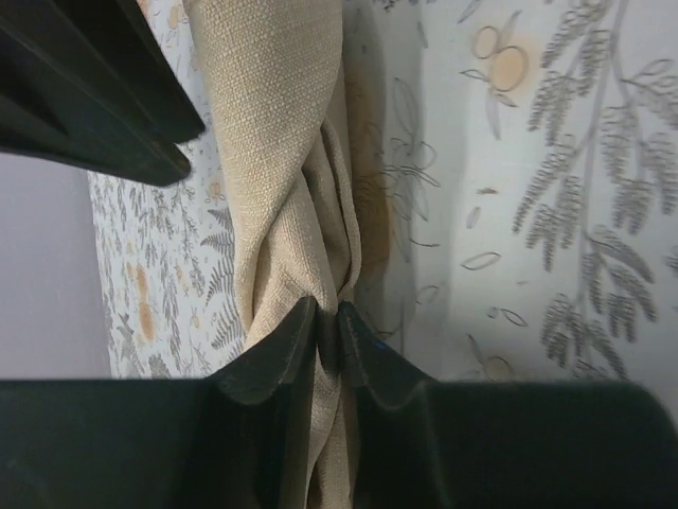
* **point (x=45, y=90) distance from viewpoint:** 0.106 m
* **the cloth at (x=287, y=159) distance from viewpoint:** 0.128 m
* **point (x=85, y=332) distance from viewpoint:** 0.553 m
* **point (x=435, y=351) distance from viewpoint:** 0.147 m
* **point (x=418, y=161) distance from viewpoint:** 0.142 m
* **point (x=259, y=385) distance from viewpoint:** 0.074 m
